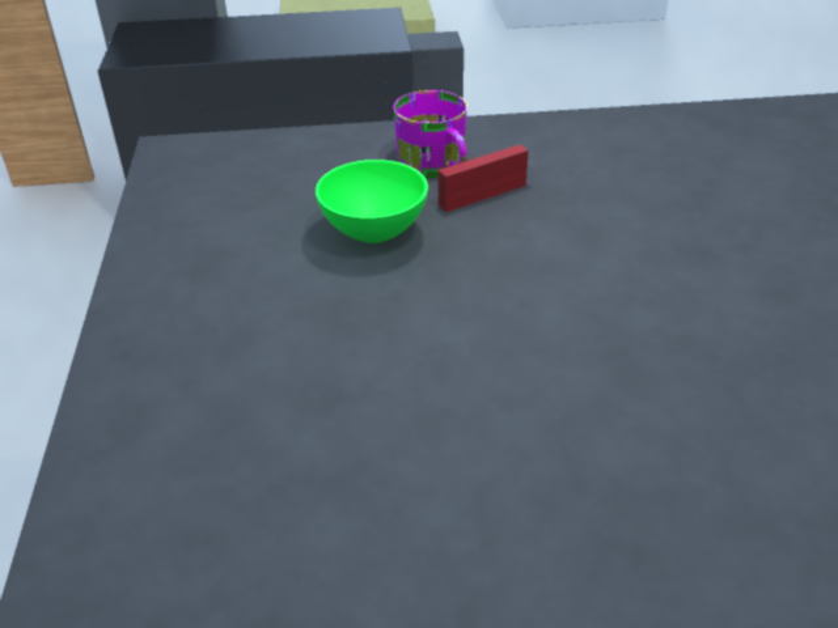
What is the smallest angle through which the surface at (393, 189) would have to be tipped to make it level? ~57 degrees
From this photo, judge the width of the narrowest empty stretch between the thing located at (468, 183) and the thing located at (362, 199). ~3.3 cm
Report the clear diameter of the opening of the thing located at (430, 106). ~9.6 cm
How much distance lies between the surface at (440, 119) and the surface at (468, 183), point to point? ~16.5 cm
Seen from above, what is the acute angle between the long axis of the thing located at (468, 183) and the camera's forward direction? ~60 degrees
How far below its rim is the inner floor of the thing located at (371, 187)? ~5.8 cm
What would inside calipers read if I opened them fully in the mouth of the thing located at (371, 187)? ~12.8 cm
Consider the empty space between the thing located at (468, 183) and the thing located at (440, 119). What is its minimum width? ~1.8 cm
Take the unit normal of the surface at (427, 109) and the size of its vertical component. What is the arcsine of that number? ~2 degrees
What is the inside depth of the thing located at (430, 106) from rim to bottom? ~8.2 cm
